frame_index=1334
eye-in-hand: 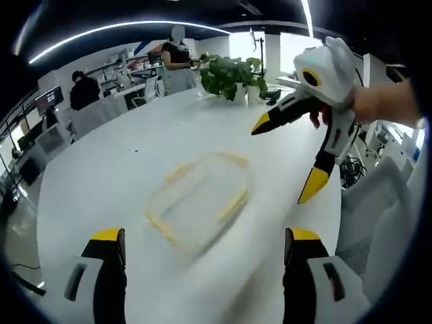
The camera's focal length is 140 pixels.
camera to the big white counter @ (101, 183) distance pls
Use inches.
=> 12.3 inches
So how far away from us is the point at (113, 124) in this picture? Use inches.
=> 26.5 inches
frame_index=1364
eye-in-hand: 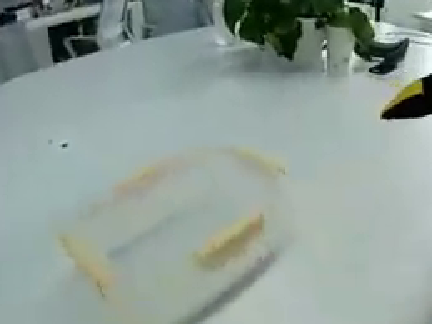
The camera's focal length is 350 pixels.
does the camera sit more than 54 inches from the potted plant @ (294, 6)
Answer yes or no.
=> no
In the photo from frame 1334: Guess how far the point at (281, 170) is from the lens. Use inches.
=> 12.7 inches
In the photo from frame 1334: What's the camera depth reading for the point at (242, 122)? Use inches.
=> 21.3 inches
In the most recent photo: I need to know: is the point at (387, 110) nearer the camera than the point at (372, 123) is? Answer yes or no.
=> yes
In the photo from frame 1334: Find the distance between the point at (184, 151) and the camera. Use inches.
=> 15.9 inches
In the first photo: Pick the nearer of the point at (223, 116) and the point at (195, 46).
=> the point at (223, 116)
